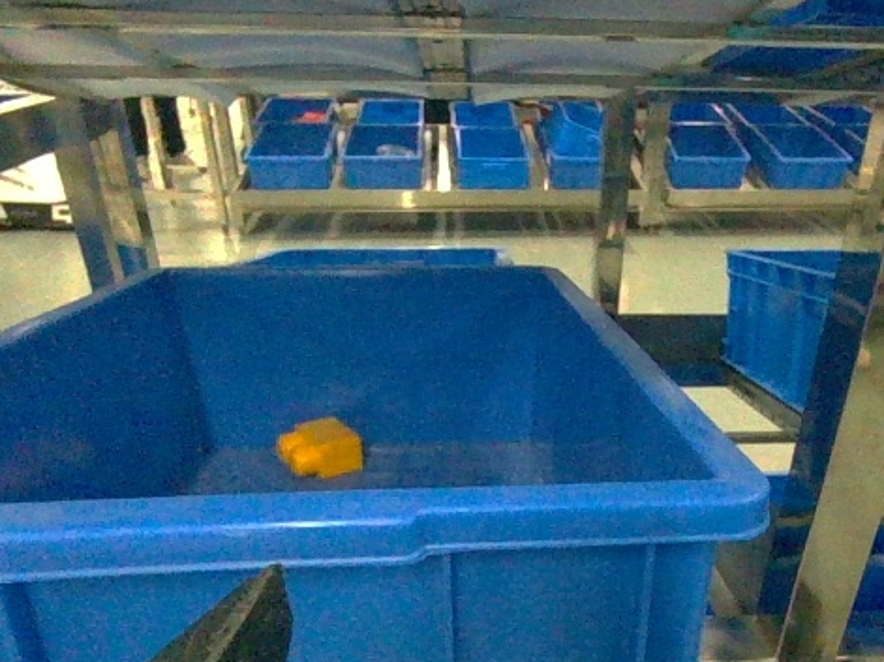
Looking at the picture, what's the actual width of the yellow block at <321, 447>? In centimeters, please. Just the number.

6.8

Report the depth value at the yellow block at <321, 447>. In centimeters, please. Just the number.

63.3

